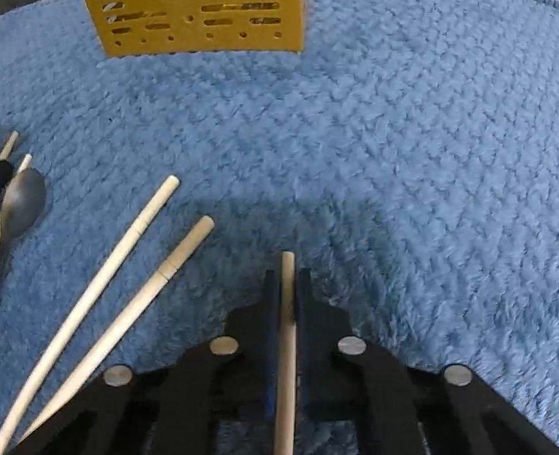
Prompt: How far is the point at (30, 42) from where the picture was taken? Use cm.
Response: approx. 26 cm

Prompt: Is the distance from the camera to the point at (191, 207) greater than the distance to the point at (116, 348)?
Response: yes

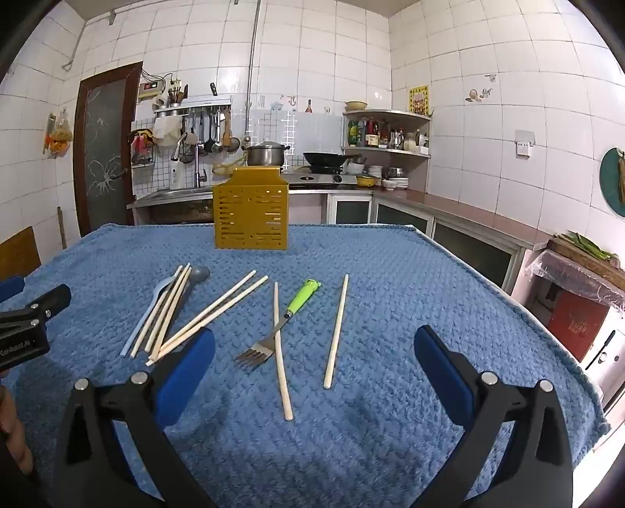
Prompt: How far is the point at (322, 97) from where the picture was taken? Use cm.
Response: approx. 172 cm

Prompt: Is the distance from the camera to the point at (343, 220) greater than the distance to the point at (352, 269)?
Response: yes

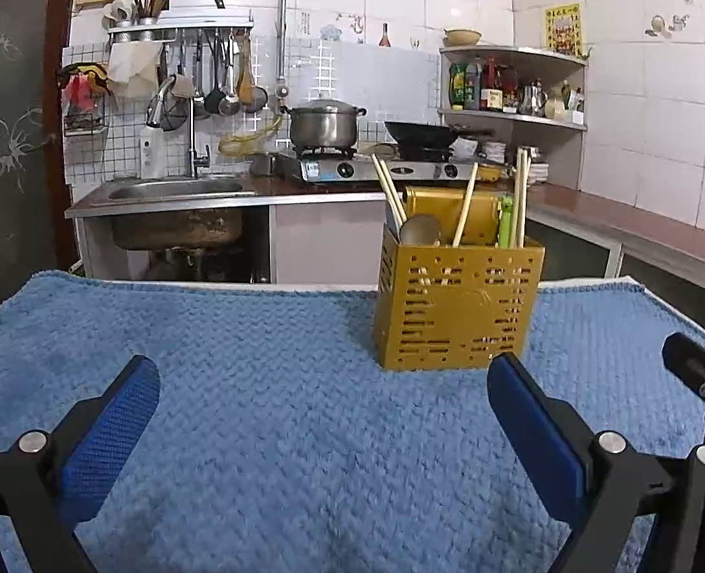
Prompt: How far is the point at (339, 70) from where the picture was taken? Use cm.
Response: approx. 160 cm

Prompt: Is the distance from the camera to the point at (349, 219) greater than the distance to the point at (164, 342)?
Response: yes

